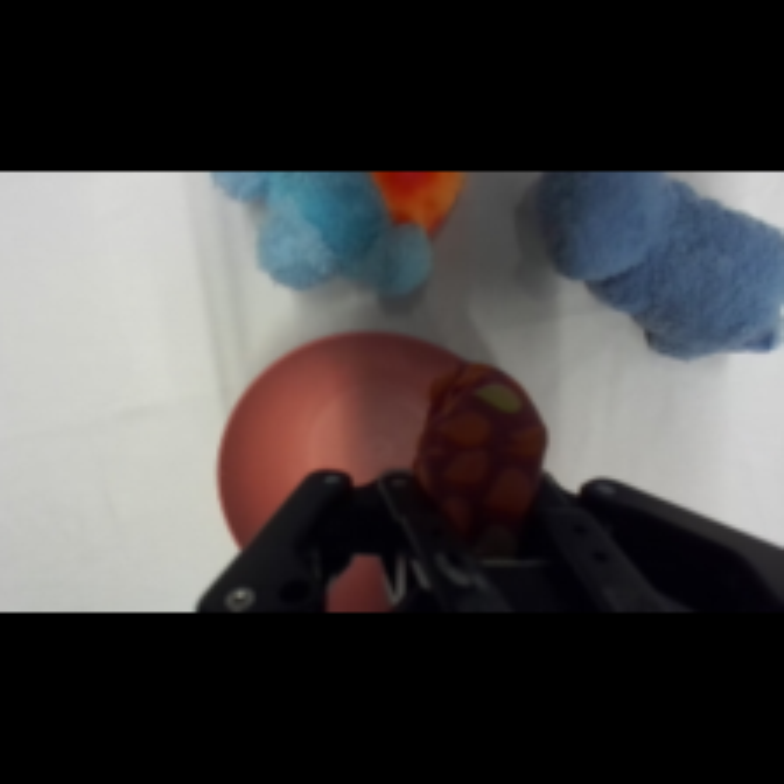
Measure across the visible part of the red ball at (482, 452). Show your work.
True size: about 3.2 cm
Opposite edges: (423, 437), (541, 467)
Size in the image = sqrt((541 - 423)^2 + (467 - 437)^2) = 122 px
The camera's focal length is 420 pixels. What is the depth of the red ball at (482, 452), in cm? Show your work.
Depth = focal length * true size / size in the image = 420 * 3.2 / 122 = 11.0 cm
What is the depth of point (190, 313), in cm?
28.3
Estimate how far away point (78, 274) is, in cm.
28.1
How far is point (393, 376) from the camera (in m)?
0.276
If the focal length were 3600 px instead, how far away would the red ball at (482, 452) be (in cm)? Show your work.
Depth = focal length * true size / size in the image = 3600 * 3.2 / 122 = 94.4 cm
